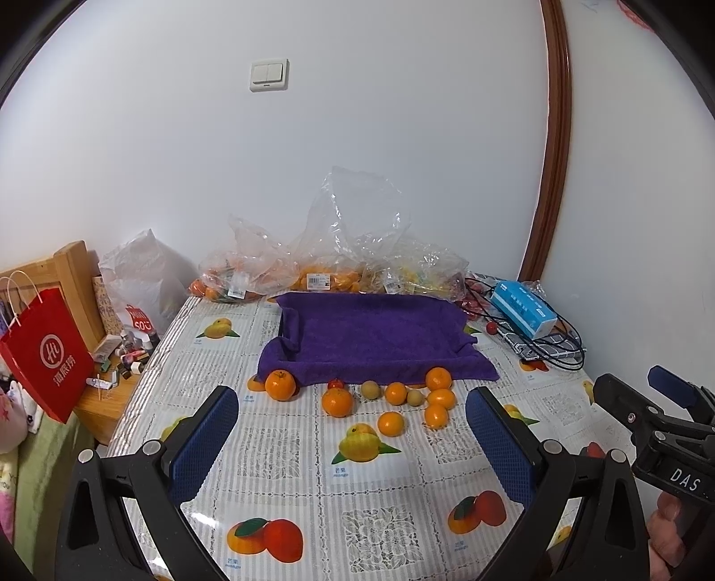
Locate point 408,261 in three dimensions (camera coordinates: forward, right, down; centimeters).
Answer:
(55.4, 11.5, -10.1)

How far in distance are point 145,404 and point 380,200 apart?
558 millimetres

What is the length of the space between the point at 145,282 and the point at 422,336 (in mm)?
646

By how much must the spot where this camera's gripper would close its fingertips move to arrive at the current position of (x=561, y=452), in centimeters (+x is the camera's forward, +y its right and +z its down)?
(-7.2, 6.6, 1.0)

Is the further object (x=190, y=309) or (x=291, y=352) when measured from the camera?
(x=190, y=309)

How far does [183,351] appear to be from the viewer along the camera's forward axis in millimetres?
423

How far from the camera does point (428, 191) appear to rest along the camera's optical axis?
2.101ft

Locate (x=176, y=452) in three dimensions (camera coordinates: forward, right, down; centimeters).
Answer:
(6.3, -5.4, 4.3)

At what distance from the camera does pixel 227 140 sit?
0.515 metres

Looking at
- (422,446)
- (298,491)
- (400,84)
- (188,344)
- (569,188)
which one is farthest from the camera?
(569,188)

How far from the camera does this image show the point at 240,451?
0.289 meters

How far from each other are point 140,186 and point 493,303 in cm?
98.2

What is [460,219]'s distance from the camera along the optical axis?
687 millimetres

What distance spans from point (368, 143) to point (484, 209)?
36.9 centimetres

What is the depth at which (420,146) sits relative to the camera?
0.574 meters

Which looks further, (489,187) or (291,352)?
(489,187)

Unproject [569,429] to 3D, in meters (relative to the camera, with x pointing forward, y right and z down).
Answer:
(0.322, 0.366, 0.201)

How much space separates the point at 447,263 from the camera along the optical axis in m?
0.471

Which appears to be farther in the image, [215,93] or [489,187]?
[489,187]

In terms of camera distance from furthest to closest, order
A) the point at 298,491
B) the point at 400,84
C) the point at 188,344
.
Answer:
the point at 400,84 → the point at 188,344 → the point at 298,491

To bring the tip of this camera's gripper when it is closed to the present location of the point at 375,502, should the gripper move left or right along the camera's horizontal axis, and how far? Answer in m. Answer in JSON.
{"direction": "right", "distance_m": 0.026}

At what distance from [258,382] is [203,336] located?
168 mm

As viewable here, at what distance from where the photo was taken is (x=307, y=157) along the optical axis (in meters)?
0.570

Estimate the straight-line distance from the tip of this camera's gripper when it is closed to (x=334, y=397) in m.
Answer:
0.235

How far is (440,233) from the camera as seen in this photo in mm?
705

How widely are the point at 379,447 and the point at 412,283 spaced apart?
1.203ft

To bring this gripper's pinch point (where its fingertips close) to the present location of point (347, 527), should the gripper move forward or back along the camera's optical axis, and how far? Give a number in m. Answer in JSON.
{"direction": "forward", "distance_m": 0.095}
